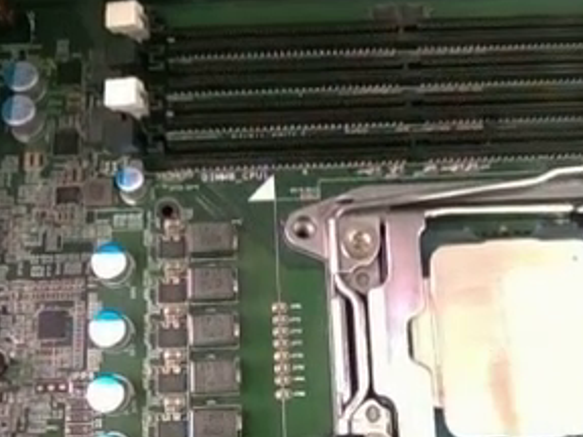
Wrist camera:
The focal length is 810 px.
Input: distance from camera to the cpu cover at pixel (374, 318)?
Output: 18.3 cm
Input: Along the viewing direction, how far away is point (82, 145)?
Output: 19.7 cm
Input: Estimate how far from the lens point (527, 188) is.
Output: 19.5 cm
